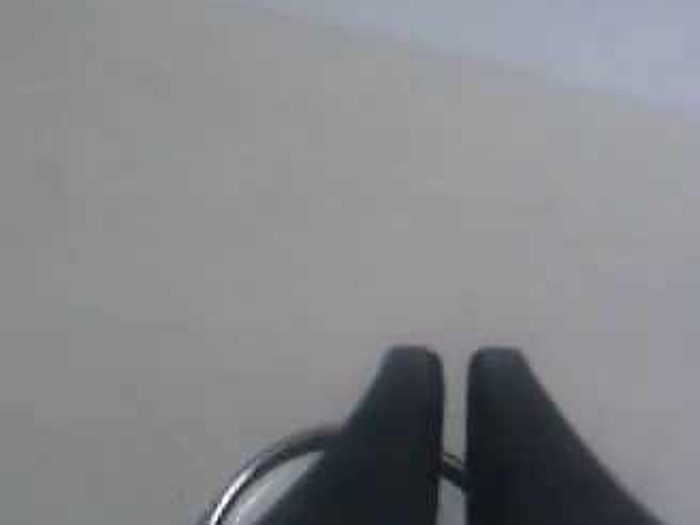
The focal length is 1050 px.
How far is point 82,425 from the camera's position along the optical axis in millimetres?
447

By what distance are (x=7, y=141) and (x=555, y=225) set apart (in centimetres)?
32.7

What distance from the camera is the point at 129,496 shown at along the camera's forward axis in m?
0.435

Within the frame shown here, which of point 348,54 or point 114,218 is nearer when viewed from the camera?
point 114,218

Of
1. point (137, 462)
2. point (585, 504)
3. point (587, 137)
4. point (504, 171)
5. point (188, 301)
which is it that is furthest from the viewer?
point (587, 137)

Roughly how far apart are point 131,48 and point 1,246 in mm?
171

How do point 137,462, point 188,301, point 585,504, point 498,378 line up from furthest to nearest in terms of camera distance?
point 188,301
point 137,462
point 498,378
point 585,504

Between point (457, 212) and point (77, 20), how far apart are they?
0.800ft

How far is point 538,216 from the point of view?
66.5 cm

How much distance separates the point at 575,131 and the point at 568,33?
7.2 centimetres

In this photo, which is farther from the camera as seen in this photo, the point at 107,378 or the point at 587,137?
the point at 587,137

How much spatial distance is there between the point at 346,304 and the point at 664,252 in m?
0.263

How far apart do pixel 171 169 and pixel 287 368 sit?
0.130 metres

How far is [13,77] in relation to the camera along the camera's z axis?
561 millimetres

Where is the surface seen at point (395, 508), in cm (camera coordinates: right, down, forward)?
(0.4, 1.8, 8.1)

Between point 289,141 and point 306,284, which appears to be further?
point 289,141

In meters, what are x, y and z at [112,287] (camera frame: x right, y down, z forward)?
(-0.107, 0.010, 0.498)

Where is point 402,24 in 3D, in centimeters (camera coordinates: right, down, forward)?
(3.5, -16.2, 70.6)

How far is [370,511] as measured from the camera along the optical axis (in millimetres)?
81

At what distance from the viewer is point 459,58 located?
74.0 cm

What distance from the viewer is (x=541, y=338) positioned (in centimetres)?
59.0

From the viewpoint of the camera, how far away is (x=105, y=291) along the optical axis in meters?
0.495

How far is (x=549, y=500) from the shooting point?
3.20 inches
